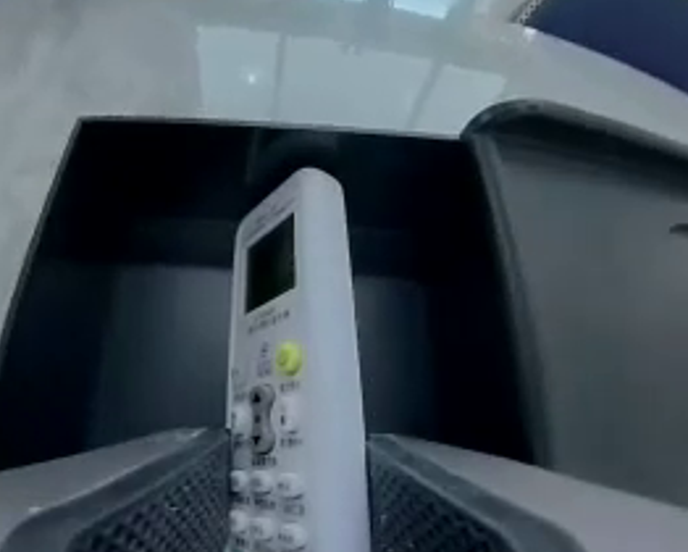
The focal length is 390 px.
[INFO] more distant of the spot at 623,424 / the open black box located at 122,287: The open black box located at 122,287
[INFO] the spot at 206,185 z-depth: 5.2 inches
[INFO] nearer item, the spot at 43,348 vs the spot at 111,293: The spot at 43,348
[INFO] the spot at 397,408 camera distance: 5.6 inches
[INFO] 3D distance between the spot at 43,348 and the spot at 397,408: 4.6 inches
[INFO] camera-to-spot at 153,371 distance: 5.2 inches
[INFO] the spot at 56,332 depth value: 3.9 inches
